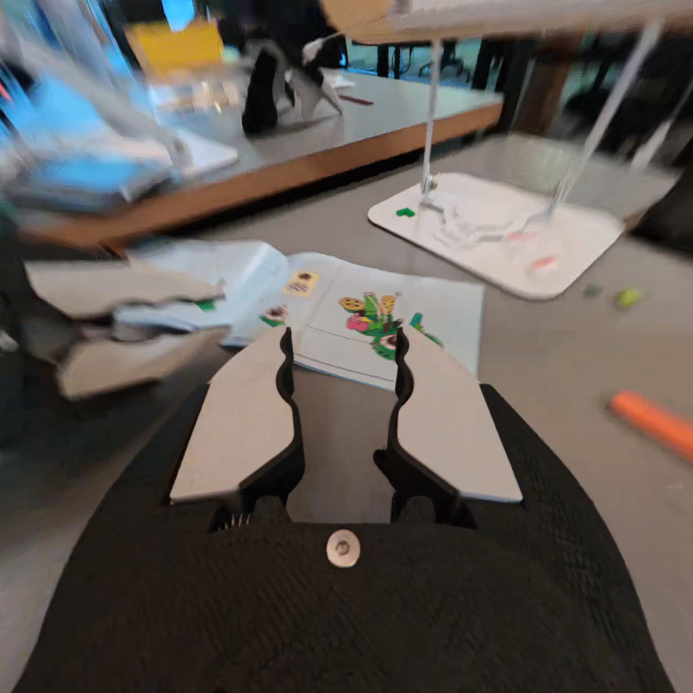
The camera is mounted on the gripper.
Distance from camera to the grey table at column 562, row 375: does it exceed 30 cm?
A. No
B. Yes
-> A
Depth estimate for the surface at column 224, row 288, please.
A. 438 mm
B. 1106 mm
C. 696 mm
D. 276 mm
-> D
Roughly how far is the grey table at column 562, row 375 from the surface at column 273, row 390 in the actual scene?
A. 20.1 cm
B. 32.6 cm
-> A
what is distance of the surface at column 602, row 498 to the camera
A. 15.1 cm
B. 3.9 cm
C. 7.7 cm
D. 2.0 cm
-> A
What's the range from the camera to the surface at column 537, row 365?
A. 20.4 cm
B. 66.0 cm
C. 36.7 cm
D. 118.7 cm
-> A
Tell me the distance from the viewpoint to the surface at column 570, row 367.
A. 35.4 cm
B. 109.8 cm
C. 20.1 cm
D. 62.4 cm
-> C
